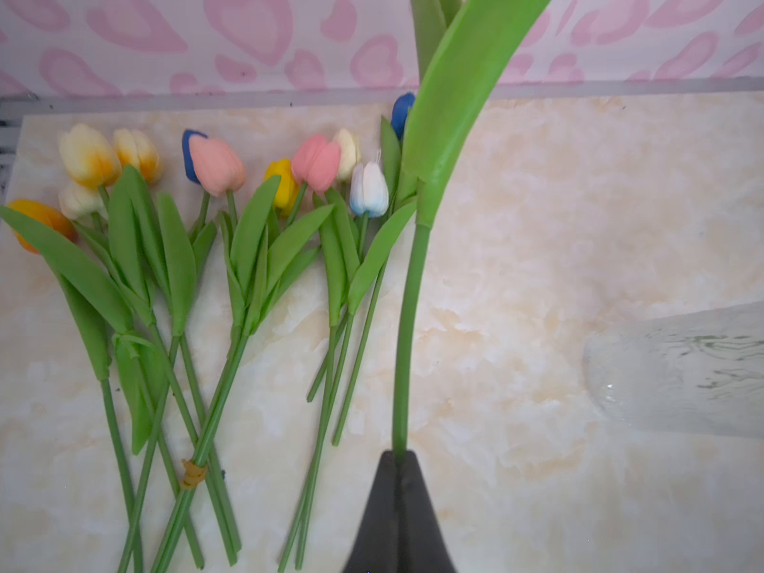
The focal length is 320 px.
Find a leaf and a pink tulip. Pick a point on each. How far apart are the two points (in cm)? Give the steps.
Leaf: pixel (381, 247), depth ≈ 26.8 cm
Pink tulip: pixel (317, 158), depth ≈ 25.5 cm
Gap in the image plane ≈ 8.2 cm
Depth gap = 26.8 - 25.5 = 1.3 cm
Total distance = √(gap in the image plane² + depth gap²) = √(8.2² + 1.3²) = 8.3 cm
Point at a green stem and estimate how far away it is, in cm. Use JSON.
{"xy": [422, 231], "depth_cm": 10.2}
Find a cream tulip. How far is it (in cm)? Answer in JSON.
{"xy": [88, 153], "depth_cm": 24.5}
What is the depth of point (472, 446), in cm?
26.3
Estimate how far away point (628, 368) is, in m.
0.247
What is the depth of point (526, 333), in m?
0.292
